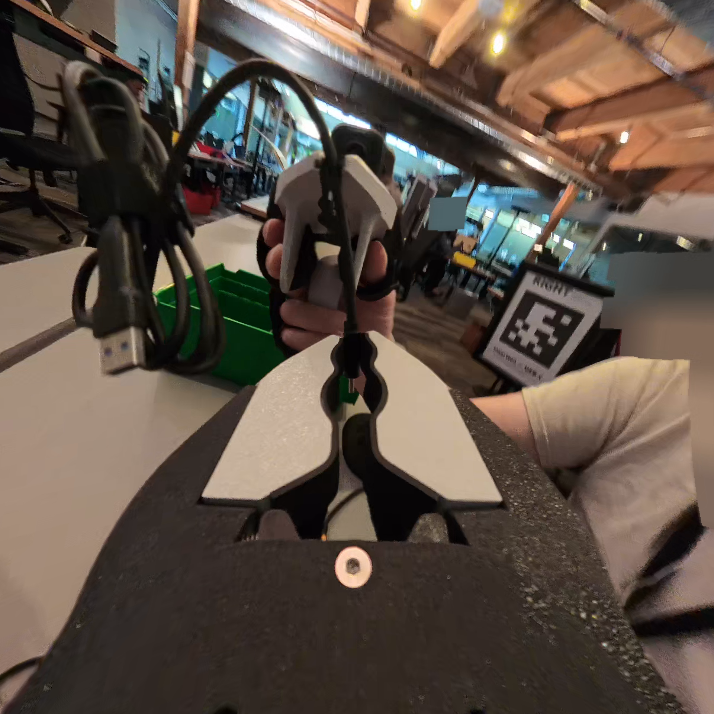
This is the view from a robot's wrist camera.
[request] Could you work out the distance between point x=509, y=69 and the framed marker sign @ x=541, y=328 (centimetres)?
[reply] 567.9 cm
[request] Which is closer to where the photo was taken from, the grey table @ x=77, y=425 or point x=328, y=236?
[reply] point x=328, y=236
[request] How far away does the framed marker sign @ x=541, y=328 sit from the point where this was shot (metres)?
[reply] 0.760 m
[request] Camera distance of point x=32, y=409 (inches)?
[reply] 11.7 in
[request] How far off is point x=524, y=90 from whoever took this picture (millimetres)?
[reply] 4135 mm
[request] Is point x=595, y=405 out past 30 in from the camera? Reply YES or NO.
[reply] NO
